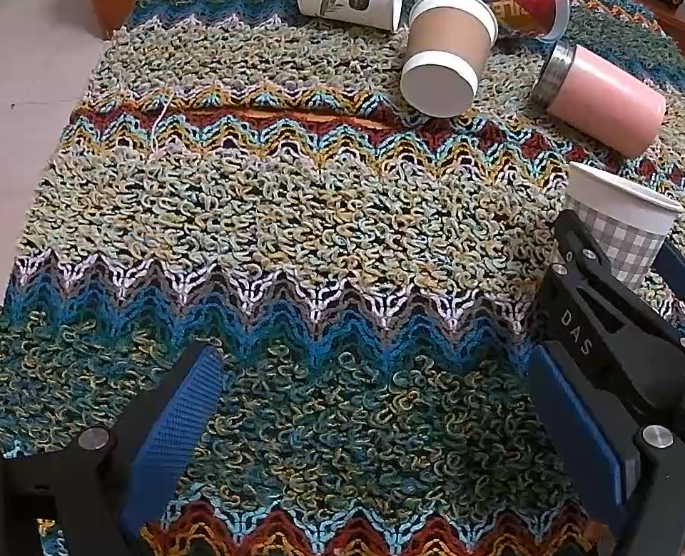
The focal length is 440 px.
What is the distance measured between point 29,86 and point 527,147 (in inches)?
63.46

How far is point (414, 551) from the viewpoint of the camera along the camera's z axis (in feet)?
0.668

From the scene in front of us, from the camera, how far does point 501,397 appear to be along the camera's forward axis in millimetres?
237

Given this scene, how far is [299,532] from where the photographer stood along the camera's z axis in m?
0.206

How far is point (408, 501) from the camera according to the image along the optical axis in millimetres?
214

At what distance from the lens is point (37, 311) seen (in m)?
0.238

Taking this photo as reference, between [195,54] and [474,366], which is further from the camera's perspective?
[195,54]

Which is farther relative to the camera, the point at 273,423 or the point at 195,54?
the point at 195,54

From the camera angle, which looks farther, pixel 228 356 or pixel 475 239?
pixel 475 239

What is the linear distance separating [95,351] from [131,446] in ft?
0.608

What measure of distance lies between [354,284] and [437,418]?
0.299 feet

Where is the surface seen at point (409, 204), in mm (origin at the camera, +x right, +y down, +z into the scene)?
(44, -48, 282)

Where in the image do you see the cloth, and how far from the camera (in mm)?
[297,217], 273 mm

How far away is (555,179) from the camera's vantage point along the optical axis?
299 mm

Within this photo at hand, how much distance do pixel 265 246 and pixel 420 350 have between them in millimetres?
111

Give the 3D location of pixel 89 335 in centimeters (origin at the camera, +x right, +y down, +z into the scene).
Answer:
(-15.4, 3.9, 23.5)

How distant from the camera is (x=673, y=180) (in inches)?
12.18

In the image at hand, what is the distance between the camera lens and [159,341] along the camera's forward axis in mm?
239
